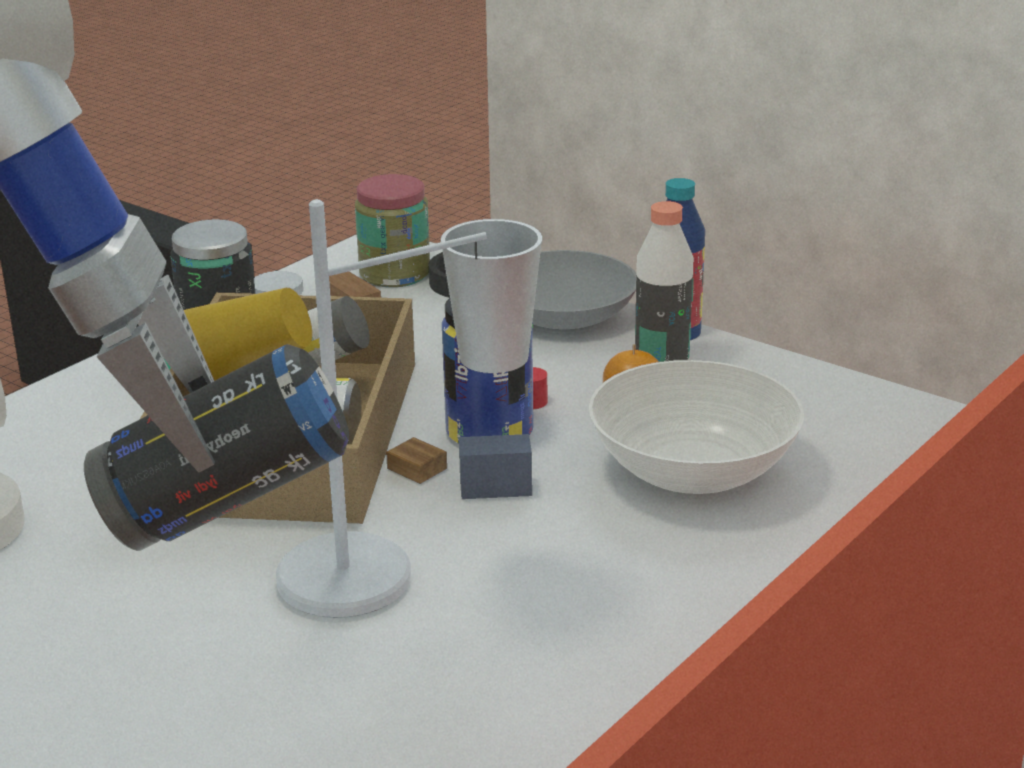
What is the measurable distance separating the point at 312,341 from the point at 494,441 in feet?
0.748

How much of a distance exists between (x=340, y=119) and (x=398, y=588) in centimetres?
359.9

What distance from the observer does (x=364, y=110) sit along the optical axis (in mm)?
4849

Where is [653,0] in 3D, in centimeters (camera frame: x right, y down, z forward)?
(16.5, -44.7, 193.7)

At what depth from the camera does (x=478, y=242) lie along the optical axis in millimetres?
1304

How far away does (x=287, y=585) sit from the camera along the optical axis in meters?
1.327

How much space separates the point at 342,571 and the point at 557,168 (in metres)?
0.912

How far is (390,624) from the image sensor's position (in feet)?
4.273

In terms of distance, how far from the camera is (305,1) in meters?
5.933

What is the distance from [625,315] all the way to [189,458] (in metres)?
0.958

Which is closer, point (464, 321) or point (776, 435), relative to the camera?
point (464, 321)

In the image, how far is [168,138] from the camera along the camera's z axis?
4657mm

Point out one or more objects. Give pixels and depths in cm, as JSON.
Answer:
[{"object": "bowl", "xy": [580, 288], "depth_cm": 183.4}, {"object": "cup", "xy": [493, 292], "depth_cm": 125.1}]

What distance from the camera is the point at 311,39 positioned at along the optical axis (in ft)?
18.065

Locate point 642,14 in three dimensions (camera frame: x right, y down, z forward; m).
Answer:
(0.154, -0.435, 1.954)

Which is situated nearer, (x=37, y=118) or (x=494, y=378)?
(x=37, y=118)

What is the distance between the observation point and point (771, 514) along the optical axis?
4.711 feet

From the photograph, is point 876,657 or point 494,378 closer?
point 876,657
